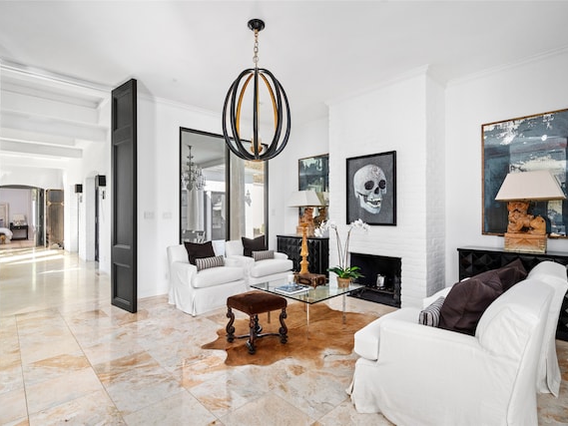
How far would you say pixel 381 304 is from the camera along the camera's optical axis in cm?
442

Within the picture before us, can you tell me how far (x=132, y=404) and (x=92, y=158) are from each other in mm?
7264

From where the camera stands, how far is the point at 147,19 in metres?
2.98

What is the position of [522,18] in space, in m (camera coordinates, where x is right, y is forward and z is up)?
(2.15, 2.98, 1.75)

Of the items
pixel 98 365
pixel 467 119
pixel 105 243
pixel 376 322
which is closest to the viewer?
pixel 376 322

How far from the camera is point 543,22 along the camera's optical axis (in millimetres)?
3051

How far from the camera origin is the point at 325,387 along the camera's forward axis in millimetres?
2326

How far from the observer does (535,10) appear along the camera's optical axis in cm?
287

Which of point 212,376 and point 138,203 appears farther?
point 138,203

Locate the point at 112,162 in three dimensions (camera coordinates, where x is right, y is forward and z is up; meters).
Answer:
(-2.34, 4.51, 0.69)

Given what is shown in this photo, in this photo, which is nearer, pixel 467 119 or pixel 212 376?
pixel 212 376

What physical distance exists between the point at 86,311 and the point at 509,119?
18.4ft

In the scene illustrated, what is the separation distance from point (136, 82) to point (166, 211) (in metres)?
1.86

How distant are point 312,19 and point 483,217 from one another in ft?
9.89

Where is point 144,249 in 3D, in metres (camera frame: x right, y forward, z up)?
(-2.05, 4.85, -0.54)

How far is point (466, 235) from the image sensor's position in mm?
4204

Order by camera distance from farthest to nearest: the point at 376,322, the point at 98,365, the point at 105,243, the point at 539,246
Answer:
the point at 105,243
the point at 539,246
the point at 98,365
the point at 376,322

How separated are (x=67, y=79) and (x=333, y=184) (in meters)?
3.83

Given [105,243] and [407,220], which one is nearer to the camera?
[407,220]

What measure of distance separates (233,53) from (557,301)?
3.62 meters

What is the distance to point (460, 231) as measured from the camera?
4258 millimetres

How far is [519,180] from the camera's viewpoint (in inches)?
135

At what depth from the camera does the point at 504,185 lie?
3.55 m
